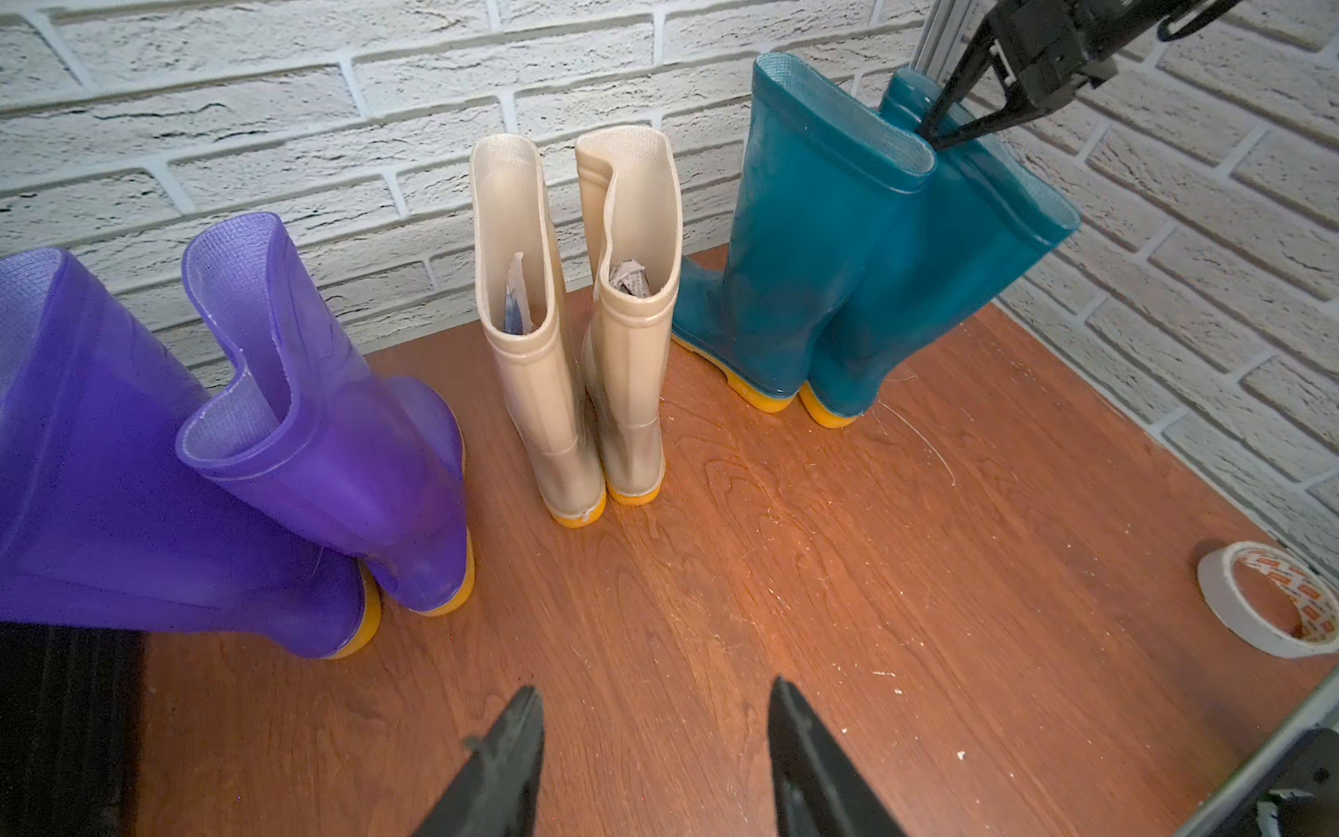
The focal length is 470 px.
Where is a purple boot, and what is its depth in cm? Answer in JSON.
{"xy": [332, 446], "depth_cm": 20.7}
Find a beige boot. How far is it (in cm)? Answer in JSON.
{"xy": [513, 228], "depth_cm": 31.3}
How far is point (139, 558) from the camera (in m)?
0.209
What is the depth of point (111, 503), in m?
0.203
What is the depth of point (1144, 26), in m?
0.275
